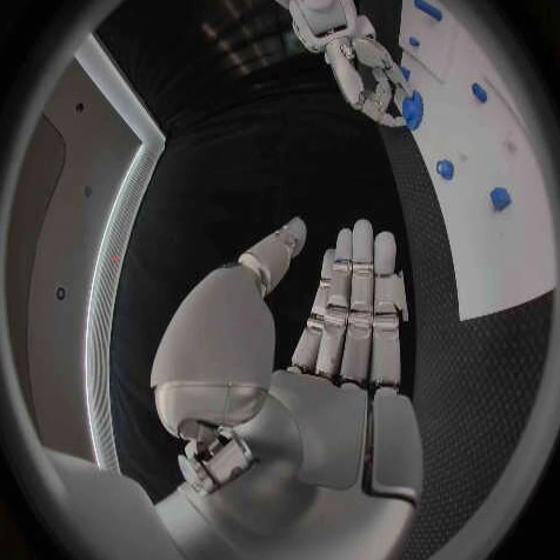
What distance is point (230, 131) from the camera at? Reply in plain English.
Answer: Point (230, 131) appears at a camera distance of 96.0 cm.
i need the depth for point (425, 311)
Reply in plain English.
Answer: The depth of point (425, 311) is 21.4 cm.
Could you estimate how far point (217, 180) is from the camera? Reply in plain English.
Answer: Measured from the camera, point (217, 180) is 84.1 cm away.
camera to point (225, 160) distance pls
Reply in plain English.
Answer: Point (225, 160) lies at roughly 87.1 cm from the camera.
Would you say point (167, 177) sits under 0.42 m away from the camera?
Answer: no
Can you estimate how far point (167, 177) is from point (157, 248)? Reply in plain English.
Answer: The segment joining point (157, 248) and point (167, 177) has a length of 57.6 cm.
